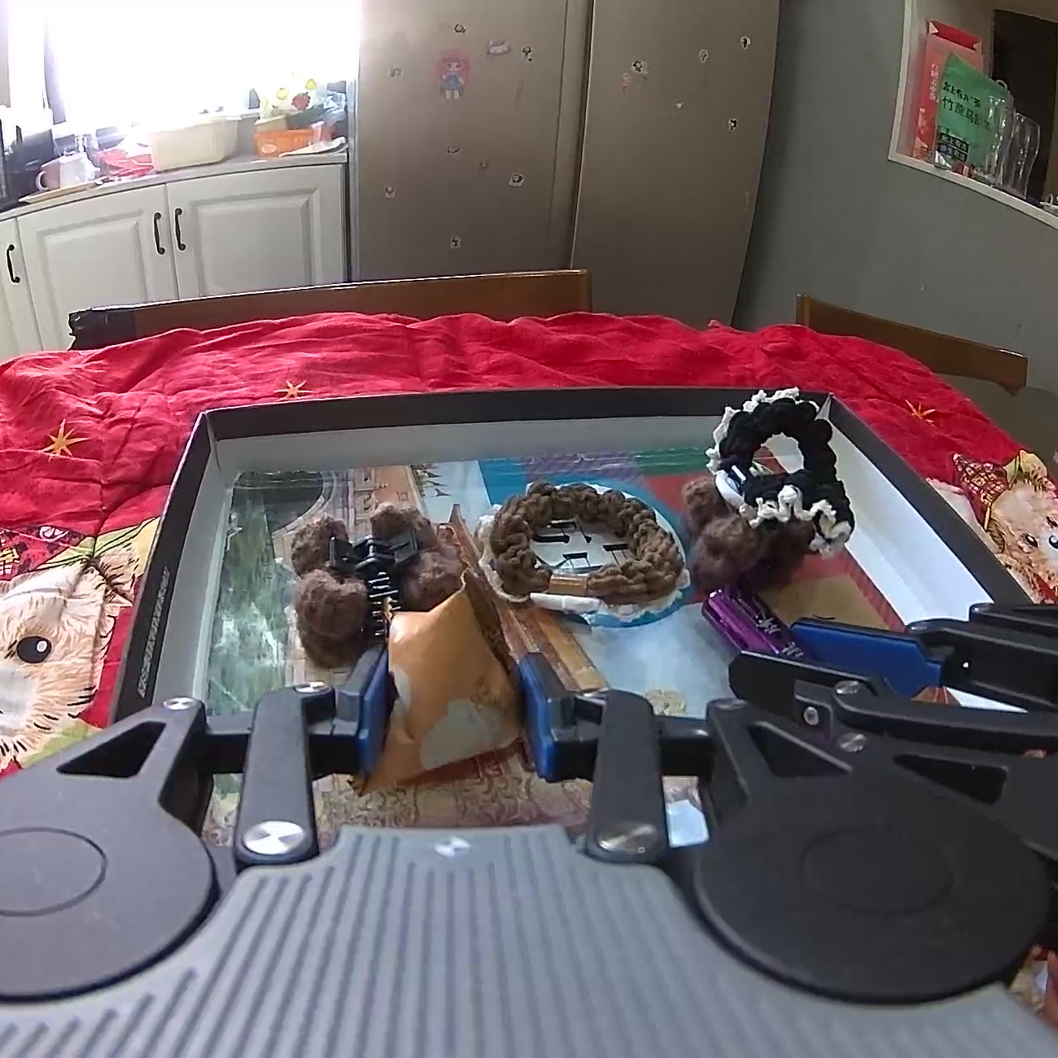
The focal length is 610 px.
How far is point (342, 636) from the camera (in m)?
0.175
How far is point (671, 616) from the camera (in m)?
0.205
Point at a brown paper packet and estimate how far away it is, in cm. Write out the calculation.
Position in the image: (449, 659)
Endpoints: (401, 612), (451, 762)
Span in the image = sqrt((451 - 401)^2 + (762 - 612)^2) = 158 px
Physical span: about 3.7 cm
Depth = focal length * physical span / span in the image = 610 * 3.7 / 158 = 14.3 cm
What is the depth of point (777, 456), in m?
0.287
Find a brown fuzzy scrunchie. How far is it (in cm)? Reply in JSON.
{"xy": [648, 574], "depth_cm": 19.0}
